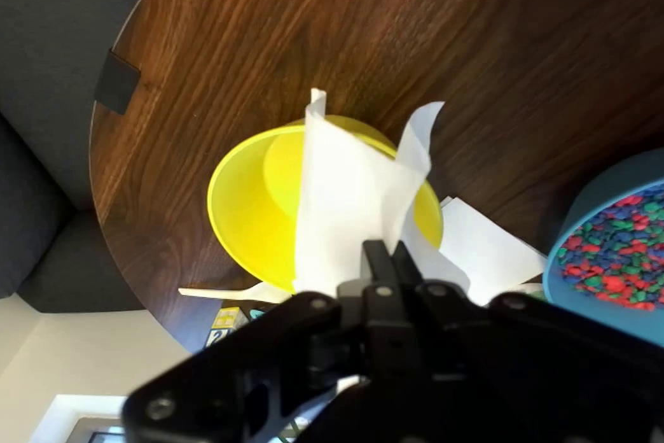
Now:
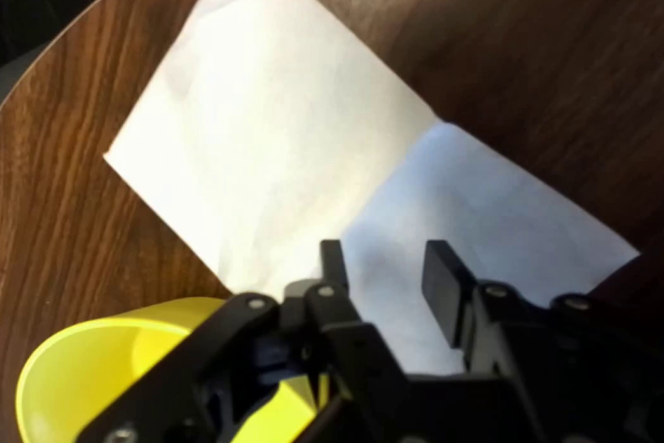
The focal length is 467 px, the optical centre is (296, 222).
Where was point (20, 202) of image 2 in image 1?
[186, 31]
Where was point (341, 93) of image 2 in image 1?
out of view
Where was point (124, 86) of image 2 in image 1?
out of view
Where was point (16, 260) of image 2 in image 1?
[173, 80]
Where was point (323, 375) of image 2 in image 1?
on the gripper
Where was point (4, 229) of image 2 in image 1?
[166, 53]
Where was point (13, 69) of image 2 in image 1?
out of view
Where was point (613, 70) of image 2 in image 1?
out of view
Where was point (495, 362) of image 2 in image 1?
on the gripper
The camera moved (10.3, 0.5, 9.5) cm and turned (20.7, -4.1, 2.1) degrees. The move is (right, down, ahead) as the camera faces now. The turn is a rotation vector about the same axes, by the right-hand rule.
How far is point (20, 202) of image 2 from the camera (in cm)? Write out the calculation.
Same point in image 1: (186, 31)
Lens distortion: small
With the camera's turn undone = (186, 31) rotated by (-20.7, 4.1, -2.1) degrees = (224, 214)
Disparity in x = 224 - 20 = 204 px
Pixels from centre = 224 - 296 = -72 px
Depth = (focal length · move right - pixels from centre · move ahead) / disparity = (467 · 10.3 - (-72) · 9.5) / 204 = (4810.1 - (-684)) / 204 = 5494.1 / 204 = 26.9 cm
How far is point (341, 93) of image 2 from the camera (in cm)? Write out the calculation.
Same point in image 1: out of view, so can't triangulate
Depth by eye ≈ 19.9 cm
